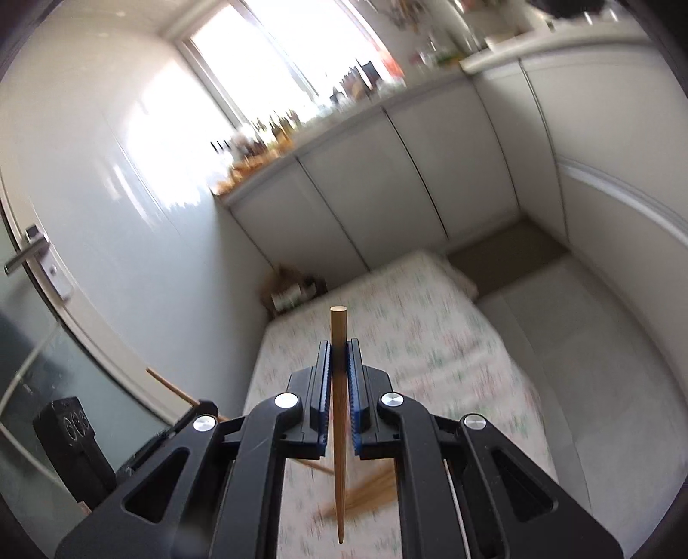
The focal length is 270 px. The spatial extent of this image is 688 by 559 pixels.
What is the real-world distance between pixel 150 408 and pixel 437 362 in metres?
0.572

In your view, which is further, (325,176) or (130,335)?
(325,176)

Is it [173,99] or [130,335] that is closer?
[130,335]

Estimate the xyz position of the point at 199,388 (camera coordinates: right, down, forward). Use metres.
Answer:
(-0.393, 0.291, 0.628)

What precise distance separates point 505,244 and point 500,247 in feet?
0.101

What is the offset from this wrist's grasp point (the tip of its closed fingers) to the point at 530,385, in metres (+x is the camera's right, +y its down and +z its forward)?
(0.312, 0.129, 0.200)

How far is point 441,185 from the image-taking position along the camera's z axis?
39.12 inches

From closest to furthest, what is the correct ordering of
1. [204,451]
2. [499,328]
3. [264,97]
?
[204,451]
[499,328]
[264,97]

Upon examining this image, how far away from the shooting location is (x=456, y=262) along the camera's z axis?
3.670 feet

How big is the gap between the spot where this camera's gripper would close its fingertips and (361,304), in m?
0.594

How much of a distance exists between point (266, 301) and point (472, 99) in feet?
3.924

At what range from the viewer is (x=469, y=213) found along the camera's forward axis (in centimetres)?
104.8

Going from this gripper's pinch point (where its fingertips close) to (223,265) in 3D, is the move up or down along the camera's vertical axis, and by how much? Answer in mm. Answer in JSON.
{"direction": "up", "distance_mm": 109}

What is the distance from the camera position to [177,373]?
58.4 cm

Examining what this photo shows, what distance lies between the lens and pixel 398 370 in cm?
49.5

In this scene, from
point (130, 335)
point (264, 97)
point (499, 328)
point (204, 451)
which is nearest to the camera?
point (204, 451)

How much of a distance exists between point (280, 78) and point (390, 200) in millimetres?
1146

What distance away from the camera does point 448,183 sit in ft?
3.227

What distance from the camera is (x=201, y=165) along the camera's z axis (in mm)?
1018

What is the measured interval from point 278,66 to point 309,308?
1.533 m

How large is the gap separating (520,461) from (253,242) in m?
1.254

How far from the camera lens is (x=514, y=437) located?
0.264 metres

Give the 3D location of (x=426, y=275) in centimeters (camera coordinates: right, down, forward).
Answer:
(22.4, -2.4, 65.8)

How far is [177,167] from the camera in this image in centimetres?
86.4

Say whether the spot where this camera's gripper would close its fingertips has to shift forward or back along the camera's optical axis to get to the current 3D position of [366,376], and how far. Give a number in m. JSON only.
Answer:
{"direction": "back", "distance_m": 0.034}

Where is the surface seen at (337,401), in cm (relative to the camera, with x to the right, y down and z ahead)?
(-0.1, 5.8, 12.2)

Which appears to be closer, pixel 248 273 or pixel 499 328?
pixel 499 328
